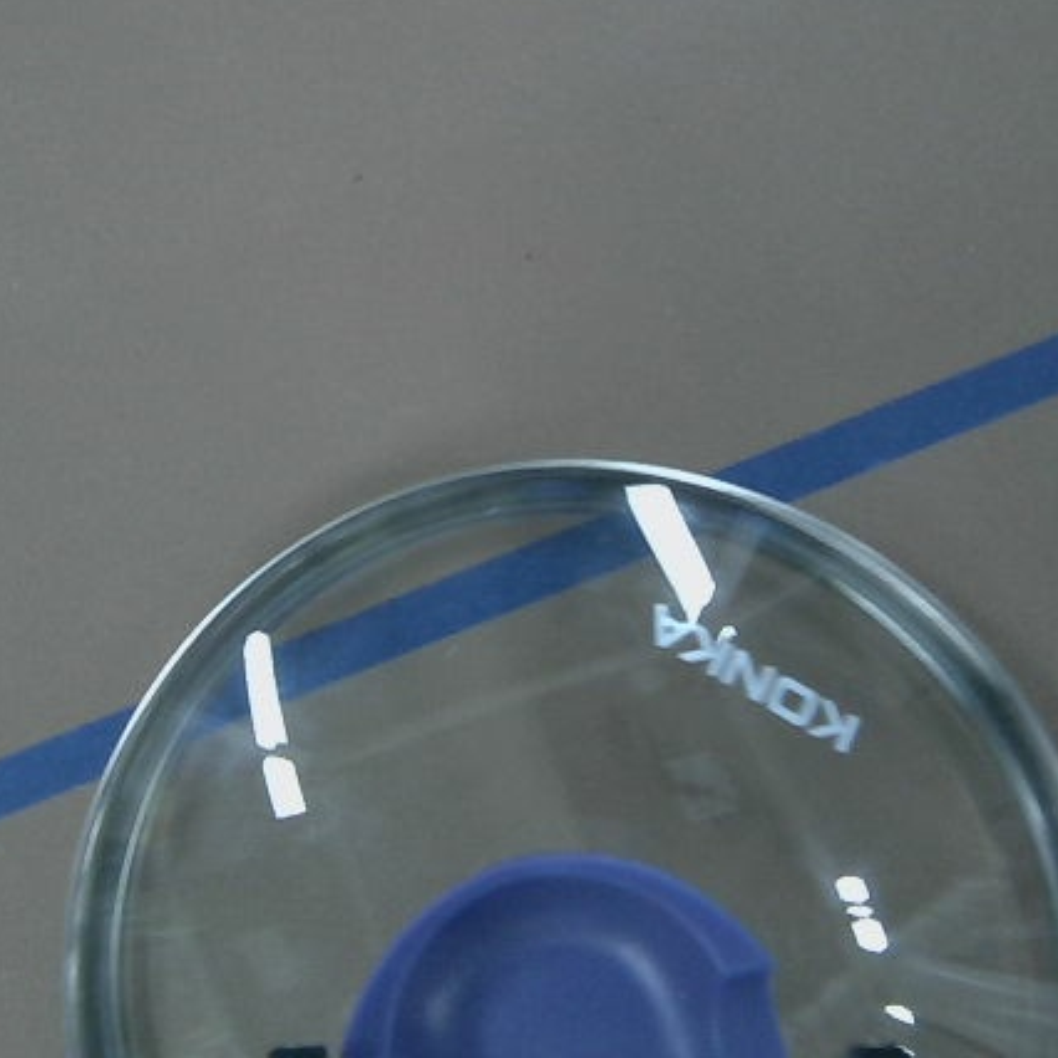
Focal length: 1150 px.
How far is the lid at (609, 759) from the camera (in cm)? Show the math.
Real size ≈ 16.6 cm
Edge pixels: (113, 759), (1056, 759)
Size in the image = 1056 − 113 = 943 px
Distance = focal length × real size / size in the image = 1150 × 16.6 / 943 = 20.2 cm
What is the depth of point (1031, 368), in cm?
20.9
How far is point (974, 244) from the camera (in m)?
0.212
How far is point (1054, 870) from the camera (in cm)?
19.7
